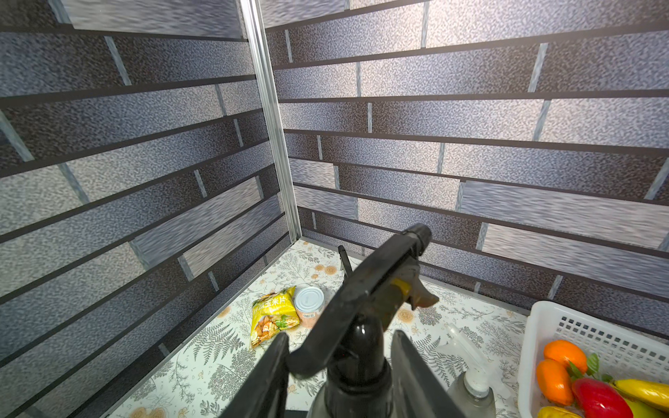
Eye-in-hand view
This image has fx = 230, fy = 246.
Q: Estimate the gripper-frame move that brings the fingertips to the translucent white nozzle at [465, 346].
(A) right: 6.9 inches, down: 8.5 inches, forward: 6.0 inches
(B) left: 6.9 inches, down: 8.5 inches, forward: 6.0 inches
(C) left: 6.9 inches, up: 8.5 inches, forward: 6.0 inches
(D) right: 6.9 inches, up: 8.5 inches, forward: 6.0 inches
A: (A) right: 6.9 inches, down: 8.5 inches, forward: 6.0 inches
